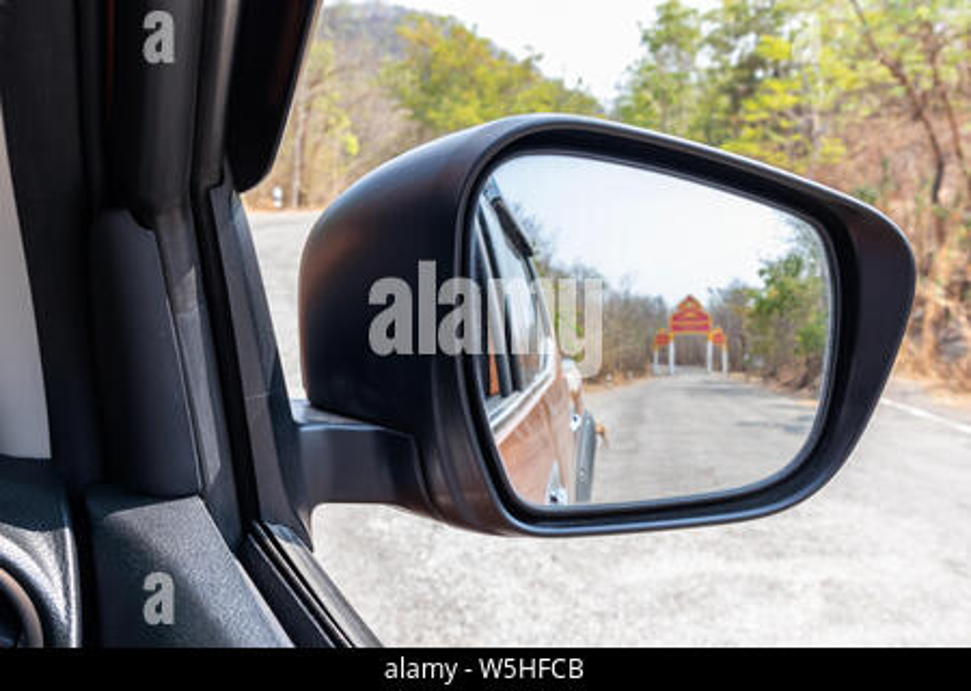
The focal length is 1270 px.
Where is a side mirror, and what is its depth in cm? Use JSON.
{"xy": [590, 333], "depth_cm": 51.7}
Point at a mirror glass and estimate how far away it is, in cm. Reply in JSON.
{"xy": [644, 331], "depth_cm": 53.5}
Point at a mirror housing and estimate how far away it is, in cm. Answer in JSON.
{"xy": [443, 387], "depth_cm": 45.5}
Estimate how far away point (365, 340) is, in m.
0.463
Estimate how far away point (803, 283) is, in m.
0.602
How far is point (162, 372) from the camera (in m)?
0.471
